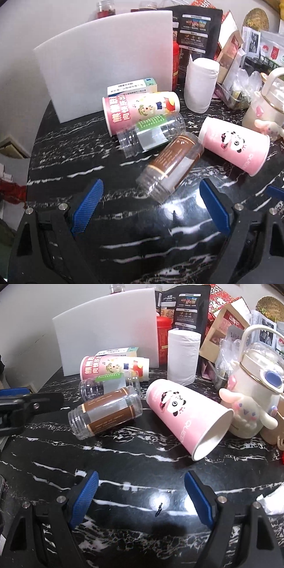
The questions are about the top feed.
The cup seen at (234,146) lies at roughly 192 millimeters from the camera.
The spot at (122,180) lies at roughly 247 millimeters from the camera.
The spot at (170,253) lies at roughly 160 millimeters from the camera.
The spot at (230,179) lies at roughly 219 millimeters from the camera.
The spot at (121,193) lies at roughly 232 millimeters from the camera.
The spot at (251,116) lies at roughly 223 millimeters from the camera.
